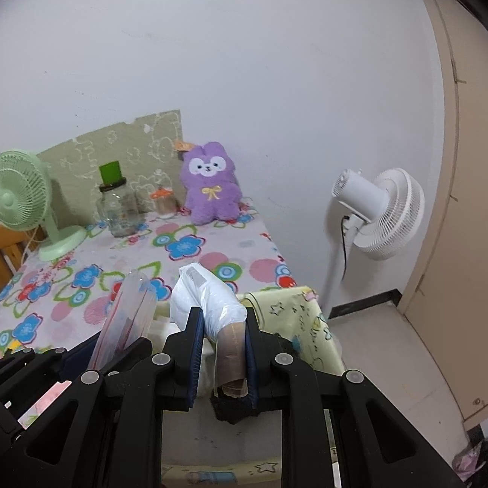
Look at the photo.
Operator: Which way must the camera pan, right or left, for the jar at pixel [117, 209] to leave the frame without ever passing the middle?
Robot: right
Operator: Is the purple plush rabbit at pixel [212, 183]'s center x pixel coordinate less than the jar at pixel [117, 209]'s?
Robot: no
